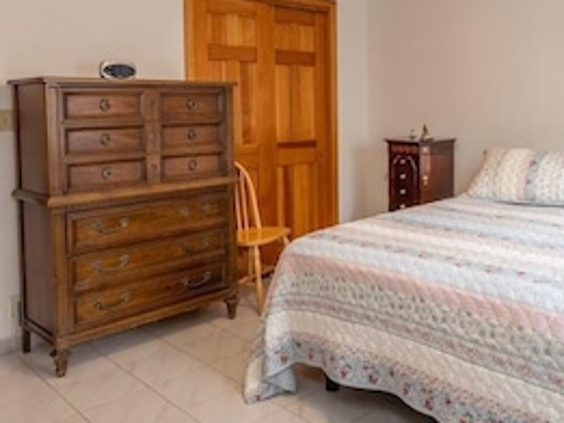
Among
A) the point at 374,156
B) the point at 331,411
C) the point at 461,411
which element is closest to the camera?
the point at 461,411

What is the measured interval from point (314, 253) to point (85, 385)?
4.03ft

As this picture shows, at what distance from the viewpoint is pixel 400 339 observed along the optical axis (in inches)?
84.8

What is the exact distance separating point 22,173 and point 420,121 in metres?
2.59

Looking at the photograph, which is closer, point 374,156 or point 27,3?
point 27,3

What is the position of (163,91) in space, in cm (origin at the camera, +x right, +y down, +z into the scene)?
(-59, -63, 308)

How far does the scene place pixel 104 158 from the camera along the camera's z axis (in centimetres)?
297

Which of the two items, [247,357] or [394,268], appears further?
[247,357]

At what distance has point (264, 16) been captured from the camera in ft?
13.1

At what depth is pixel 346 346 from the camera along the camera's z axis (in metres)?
2.35

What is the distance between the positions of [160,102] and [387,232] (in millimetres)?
1363

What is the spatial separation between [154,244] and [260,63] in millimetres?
1553

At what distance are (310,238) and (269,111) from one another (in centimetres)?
184

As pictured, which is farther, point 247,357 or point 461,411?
point 247,357

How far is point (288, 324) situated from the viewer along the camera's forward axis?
8.44ft

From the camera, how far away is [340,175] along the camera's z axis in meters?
4.61

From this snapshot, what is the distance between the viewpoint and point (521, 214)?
283 cm

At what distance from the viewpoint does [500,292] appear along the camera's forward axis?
6.14ft

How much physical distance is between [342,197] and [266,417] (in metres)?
2.41

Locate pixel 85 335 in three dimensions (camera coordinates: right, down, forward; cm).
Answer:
(-88, 55, 302)

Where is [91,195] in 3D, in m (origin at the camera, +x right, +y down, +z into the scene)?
(-0.86, -0.10, 2.92)

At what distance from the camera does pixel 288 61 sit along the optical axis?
423 centimetres

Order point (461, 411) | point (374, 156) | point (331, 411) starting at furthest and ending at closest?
1. point (374, 156)
2. point (331, 411)
3. point (461, 411)
